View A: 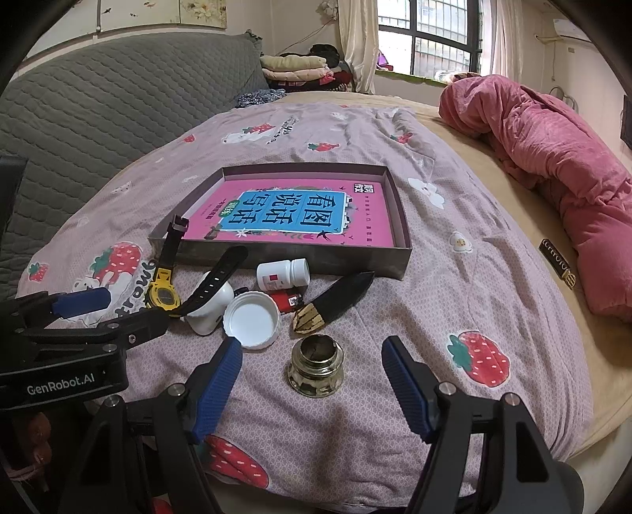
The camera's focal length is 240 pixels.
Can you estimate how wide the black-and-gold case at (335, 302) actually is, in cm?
~3 cm
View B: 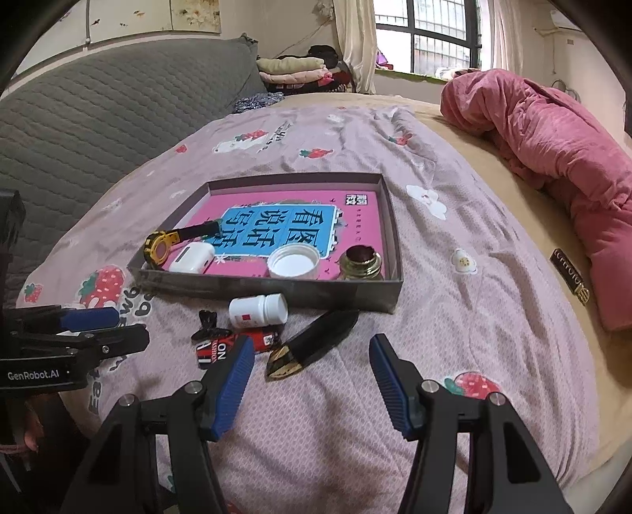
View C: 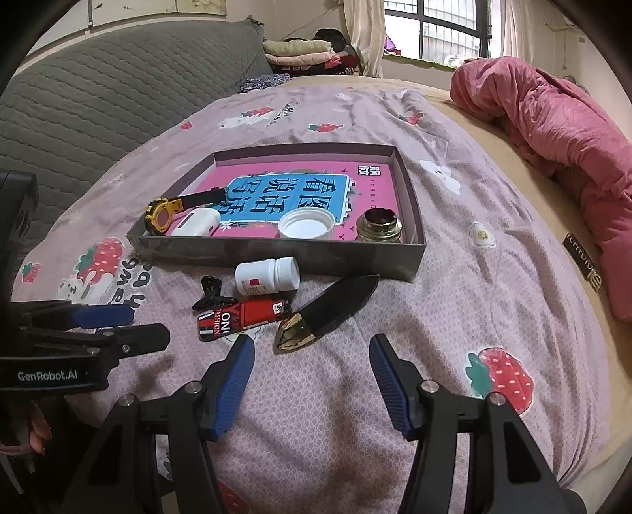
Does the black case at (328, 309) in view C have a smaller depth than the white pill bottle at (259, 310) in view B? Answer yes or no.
Yes
